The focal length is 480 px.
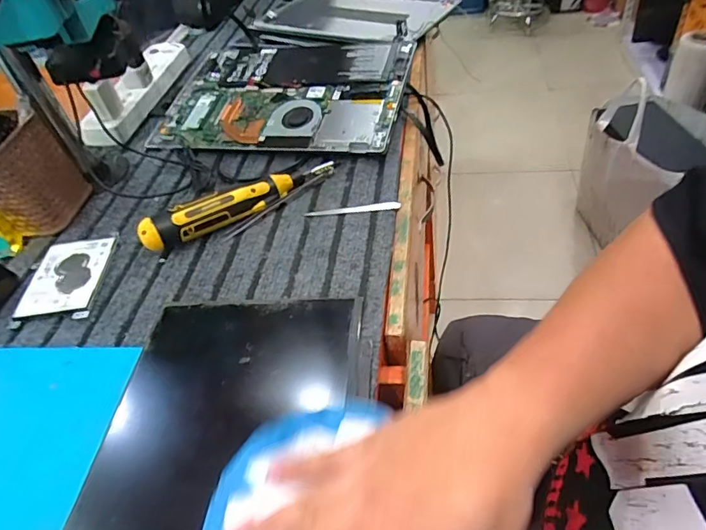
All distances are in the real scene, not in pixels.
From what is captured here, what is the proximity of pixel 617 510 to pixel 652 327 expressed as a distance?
13.3 centimetres

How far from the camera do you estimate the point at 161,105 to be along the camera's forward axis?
0.734 metres

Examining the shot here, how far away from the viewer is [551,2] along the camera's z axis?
2.421 m

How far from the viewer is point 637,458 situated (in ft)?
1.044

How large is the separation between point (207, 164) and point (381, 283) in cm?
28.9

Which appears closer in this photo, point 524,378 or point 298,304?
point 524,378

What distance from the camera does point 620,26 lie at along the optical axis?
6.977 ft

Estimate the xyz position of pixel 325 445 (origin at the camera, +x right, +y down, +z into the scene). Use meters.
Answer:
(-0.018, 0.124, 0.335)

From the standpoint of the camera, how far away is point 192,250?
1.683ft

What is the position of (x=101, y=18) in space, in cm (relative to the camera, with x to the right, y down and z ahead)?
(-26.0, -25.6, 53.1)

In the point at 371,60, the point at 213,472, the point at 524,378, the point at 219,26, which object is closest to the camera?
the point at 524,378

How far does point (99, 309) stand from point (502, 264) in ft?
3.928

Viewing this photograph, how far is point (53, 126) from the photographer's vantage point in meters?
0.570

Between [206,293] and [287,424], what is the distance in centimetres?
16.9

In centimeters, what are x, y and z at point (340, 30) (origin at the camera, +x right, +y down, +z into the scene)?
(-1.9, -38.8, 80.9)

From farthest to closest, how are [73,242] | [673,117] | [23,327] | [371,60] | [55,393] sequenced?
[673,117], [371,60], [73,242], [23,327], [55,393]

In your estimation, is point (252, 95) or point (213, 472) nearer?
point (213, 472)

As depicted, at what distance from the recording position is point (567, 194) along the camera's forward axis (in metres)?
1.586

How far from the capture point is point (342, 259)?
476 mm

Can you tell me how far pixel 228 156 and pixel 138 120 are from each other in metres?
0.193

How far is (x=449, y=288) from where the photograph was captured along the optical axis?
137.9 cm

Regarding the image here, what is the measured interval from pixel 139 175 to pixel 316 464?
1.479 feet
